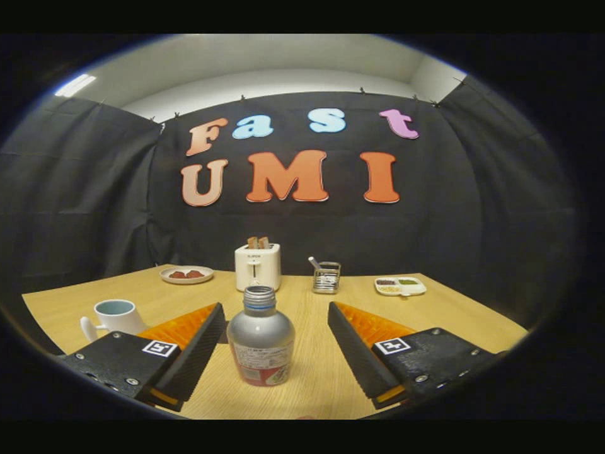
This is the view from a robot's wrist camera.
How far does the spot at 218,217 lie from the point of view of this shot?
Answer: 961 mm
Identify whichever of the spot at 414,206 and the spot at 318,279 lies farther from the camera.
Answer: the spot at 414,206
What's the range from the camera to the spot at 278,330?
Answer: 186 mm
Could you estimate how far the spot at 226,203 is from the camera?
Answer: 951 mm
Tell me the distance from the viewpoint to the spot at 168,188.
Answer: 994 mm
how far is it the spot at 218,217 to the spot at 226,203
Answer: 93 mm
